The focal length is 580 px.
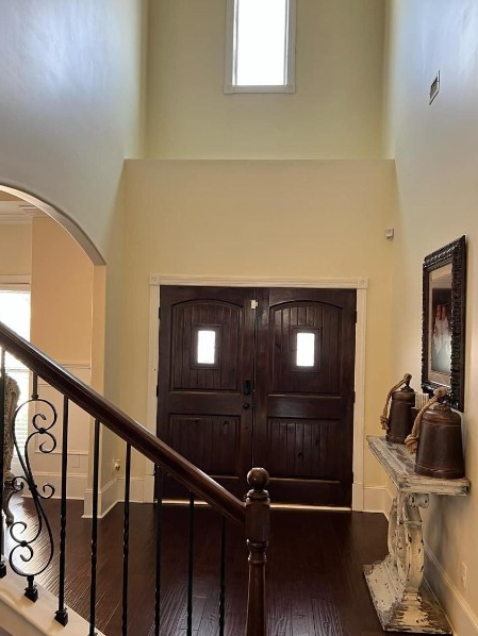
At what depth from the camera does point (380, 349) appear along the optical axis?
5366mm

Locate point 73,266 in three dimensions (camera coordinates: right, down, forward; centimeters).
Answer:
(-158, -49, 553)

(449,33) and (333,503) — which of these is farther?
(333,503)

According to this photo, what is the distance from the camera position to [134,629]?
3037mm

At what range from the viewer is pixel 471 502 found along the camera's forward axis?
297 centimetres

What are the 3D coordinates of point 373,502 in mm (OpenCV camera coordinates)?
(1241, 1710, 5326)

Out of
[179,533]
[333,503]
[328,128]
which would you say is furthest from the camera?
[328,128]

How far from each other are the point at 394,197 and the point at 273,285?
135 centimetres

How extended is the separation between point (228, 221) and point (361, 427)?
7.49 ft

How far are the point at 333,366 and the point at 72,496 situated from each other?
277cm

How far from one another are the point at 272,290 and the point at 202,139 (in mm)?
2161

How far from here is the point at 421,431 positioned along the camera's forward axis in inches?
124

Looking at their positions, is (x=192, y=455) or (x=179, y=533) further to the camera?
(x=192, y=455)

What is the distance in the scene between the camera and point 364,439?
5.35 m

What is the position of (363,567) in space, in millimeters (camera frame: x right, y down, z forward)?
(869, 1742, 4004)

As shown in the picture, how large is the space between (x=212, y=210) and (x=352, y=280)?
147 centimetres

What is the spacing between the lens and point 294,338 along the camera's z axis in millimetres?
5457

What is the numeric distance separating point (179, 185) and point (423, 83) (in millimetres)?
2298

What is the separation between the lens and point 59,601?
212cm

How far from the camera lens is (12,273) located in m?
6.58

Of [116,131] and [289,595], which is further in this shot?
[116,131]

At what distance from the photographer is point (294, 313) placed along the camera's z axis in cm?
546

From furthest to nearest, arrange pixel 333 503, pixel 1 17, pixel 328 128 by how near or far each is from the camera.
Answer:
1. pixel 328 128
2. pixel 333 503
3. pixel 1 17
